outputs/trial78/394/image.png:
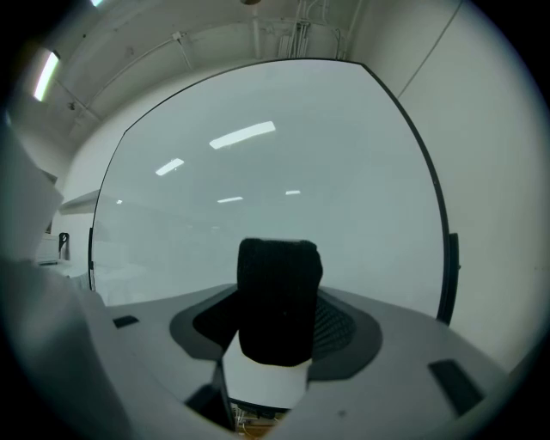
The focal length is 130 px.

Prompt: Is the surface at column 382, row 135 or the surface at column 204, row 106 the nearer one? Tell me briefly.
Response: The surface at column 382, row 135 is nearer.

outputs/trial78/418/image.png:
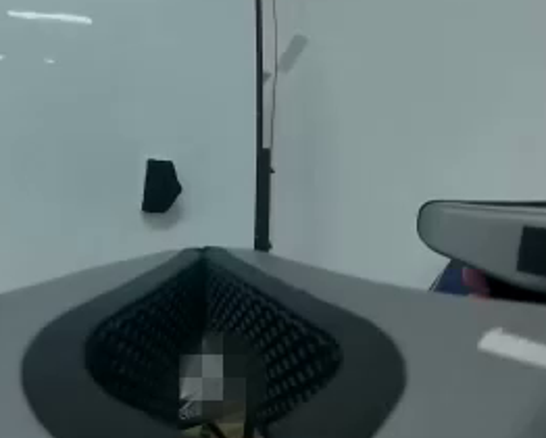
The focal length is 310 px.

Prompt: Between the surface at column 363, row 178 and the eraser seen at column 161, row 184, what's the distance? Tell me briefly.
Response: About 88.2 centimeters apart.

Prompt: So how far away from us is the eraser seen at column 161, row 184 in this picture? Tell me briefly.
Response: Estimated at 62.2 centimeters.

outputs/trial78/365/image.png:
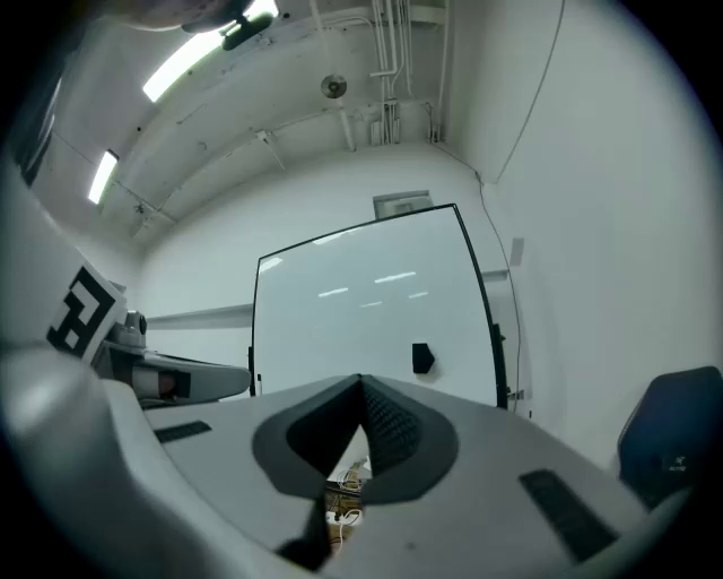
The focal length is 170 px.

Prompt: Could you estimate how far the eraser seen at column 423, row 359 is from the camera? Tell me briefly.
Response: 56.7 centimeters or so.

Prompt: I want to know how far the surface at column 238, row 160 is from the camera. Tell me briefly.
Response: I'd say 146.0 centimeters.

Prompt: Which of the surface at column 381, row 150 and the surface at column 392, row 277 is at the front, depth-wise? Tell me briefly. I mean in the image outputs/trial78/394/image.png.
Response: It's the surface at column 392, row 277.

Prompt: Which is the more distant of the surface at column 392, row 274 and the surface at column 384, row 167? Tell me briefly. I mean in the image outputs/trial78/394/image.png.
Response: The surface at column 384, row 167 is deeper.

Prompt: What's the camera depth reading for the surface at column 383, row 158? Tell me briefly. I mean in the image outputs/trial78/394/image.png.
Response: Estimated at 42.4 centimeters.

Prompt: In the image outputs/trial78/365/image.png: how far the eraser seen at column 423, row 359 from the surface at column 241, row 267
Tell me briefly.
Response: Approximately 161.1 centimeters.

